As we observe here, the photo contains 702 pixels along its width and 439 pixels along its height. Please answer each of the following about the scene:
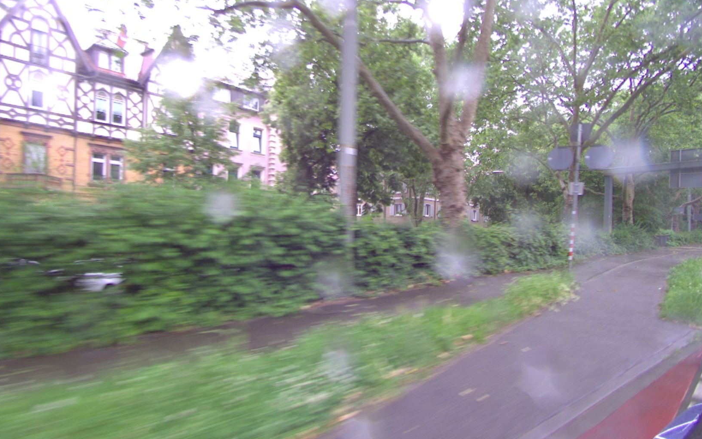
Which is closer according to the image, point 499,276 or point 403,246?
point 403,246

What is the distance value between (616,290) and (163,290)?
9.55 metres

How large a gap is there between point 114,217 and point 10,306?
1.45 m

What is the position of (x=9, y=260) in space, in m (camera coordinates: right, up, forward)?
(-3.86, -0.45, 4.59)

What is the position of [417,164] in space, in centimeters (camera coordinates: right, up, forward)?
(404, 319, 2613)

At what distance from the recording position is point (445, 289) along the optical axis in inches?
369

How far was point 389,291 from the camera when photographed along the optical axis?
8.89 meters

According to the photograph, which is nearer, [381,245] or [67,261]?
[67,261]

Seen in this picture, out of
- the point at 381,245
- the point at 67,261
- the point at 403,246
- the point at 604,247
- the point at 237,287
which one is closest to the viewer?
the point at 67,261

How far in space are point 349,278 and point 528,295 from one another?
10.9ft

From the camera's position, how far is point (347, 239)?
26.5 feet

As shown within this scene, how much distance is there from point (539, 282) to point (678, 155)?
2079 cm

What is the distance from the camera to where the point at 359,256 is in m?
8.47

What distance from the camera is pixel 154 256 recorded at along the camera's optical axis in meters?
5.77

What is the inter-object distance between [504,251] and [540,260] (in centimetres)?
249

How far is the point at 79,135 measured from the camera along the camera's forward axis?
26002 mm

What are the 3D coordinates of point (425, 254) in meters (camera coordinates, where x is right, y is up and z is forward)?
(1.76, -0.81, 10.25)

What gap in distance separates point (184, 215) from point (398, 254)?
4.78 meters

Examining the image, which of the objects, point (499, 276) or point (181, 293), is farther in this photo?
point (499, 276)

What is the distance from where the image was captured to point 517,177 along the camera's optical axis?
149ft

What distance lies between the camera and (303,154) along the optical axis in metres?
22.4

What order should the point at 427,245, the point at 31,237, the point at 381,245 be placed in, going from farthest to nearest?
1. the point at 427,245
2. the point at 381,245
3. the point at 31,237

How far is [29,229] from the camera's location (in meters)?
4.38
